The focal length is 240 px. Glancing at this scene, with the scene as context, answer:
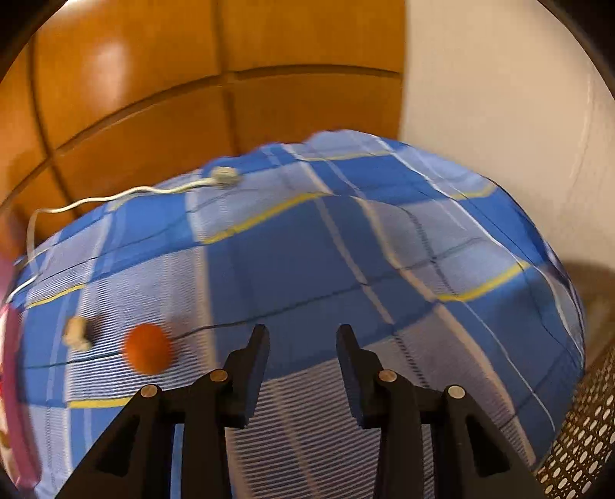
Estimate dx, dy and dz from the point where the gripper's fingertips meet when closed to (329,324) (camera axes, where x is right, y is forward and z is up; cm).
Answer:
(1.9, 4.1, -0.5)

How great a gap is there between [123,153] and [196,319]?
0.376m

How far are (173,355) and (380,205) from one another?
0.230 metres

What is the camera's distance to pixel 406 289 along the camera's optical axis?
0.185 metres

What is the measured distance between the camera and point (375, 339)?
0.159 metres

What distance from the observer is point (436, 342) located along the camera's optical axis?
0.147 meters

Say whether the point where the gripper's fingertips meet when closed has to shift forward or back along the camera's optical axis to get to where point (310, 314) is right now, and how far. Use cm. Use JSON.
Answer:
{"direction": "forward", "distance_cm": 4.8}

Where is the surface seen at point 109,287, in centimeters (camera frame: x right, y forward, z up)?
(-21.9, 20.1, -2.2)

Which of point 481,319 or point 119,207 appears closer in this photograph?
point 481,319

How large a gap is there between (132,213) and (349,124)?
451 mm

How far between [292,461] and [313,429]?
0.081ft

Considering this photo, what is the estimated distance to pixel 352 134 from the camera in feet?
1.379

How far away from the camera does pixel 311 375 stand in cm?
14.4

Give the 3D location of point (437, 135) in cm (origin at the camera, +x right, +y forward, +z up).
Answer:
(29.4, 39.5, 29.0)

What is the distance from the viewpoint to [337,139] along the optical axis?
412 mm

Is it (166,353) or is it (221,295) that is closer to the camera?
(166,353)

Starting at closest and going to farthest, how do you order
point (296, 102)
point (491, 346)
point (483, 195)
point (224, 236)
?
point (491, 346) < point (224, 236) < point (483, 195) < point (296, 102)

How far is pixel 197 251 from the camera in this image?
0.230 metres

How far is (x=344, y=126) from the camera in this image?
17.20 inches

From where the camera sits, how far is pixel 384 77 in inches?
14.59

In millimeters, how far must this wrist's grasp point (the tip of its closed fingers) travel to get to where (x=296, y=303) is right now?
55

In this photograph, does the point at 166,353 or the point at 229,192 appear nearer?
the point at 166,353

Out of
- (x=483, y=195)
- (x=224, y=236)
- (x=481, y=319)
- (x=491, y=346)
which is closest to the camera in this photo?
(x=491, y=346)

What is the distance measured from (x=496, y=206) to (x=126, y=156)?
64.3 cm

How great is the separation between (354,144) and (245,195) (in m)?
0.273

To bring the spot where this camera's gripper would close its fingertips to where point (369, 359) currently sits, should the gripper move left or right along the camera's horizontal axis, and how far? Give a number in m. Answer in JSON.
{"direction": "right", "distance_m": 0.025}

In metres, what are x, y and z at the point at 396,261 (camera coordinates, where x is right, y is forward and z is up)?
(0.087, 0.208, 0.006)
